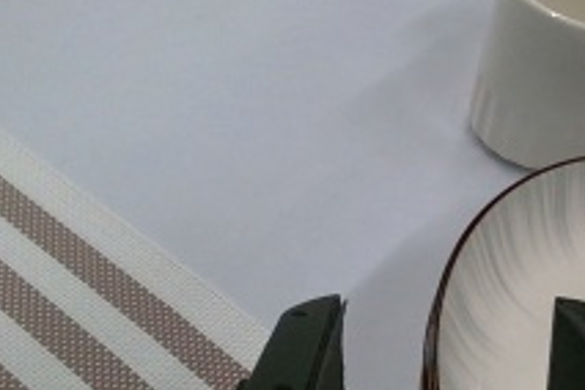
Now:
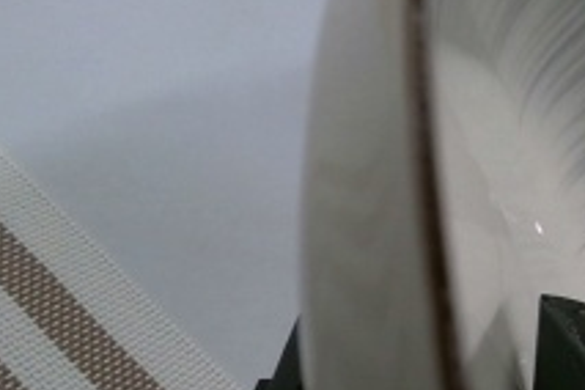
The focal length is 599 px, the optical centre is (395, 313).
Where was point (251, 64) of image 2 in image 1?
[320, 107]
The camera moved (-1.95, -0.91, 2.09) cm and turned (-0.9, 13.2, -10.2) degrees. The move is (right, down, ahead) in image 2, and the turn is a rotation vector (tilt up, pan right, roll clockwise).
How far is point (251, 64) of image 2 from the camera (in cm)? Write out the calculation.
Match in image 1: (320, 107)
Lens distortion: small
Corrected for the turn = (320, 107) rotated by (0.9, -13.2, 10.2) degrees = (215, 62)
Parallax in x = 215 - 251 = -36 px
Pixels from centre = 215 - 395 = -180 px
Depth = (focal length × move right - pixels from centre × move ahead) / parallax = (599 × (-1.95) - (-180) × 2.09) / (-36) = (-1168.05 - (-376.2)) / (-36) = -791.85 / (-36) = 22.0 cm
